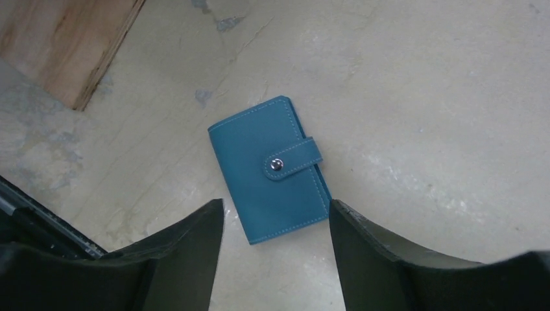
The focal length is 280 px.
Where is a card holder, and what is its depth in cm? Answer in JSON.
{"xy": [268, 155], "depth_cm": 22.5}
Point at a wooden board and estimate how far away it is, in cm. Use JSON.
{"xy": [61, 35], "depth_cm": 27.5}
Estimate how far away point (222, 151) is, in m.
0.234
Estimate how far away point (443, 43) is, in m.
0.221
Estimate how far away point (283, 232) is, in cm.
22.3
